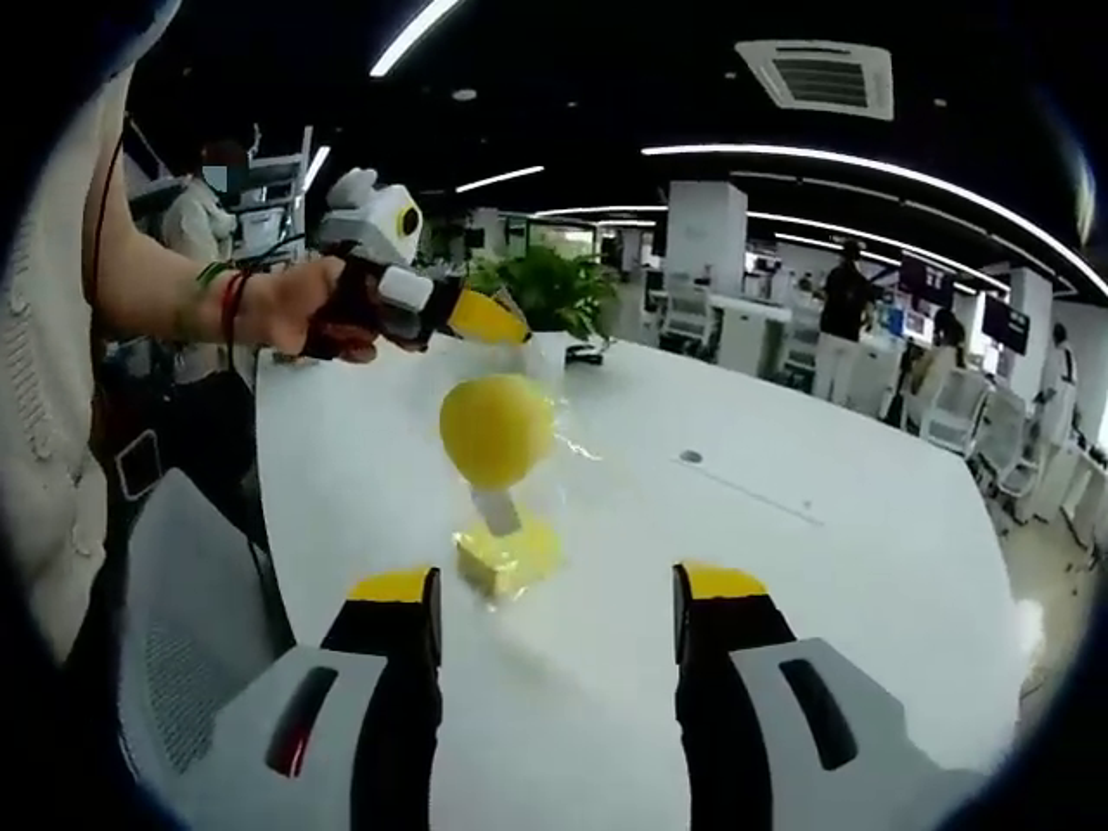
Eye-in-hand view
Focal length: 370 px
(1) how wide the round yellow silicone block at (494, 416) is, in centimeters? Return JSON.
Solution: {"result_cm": 7.9}
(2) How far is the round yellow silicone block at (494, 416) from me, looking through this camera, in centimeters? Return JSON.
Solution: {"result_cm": 23.5}
